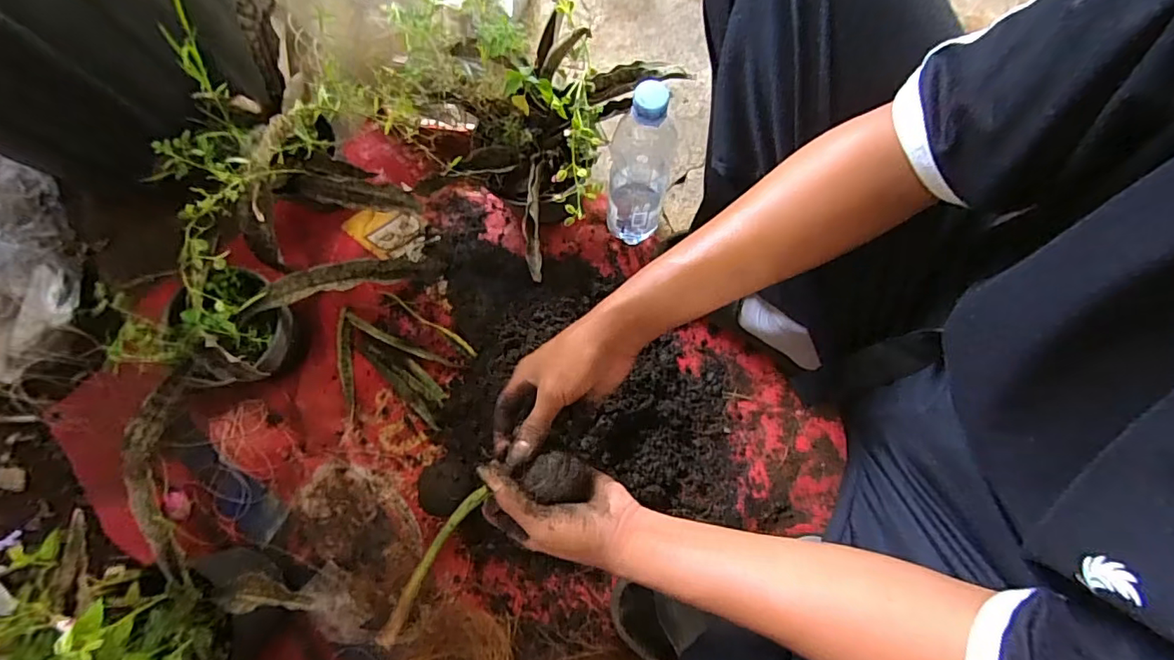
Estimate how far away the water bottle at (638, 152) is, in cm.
58.1
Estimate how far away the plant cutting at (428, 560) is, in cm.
38.3
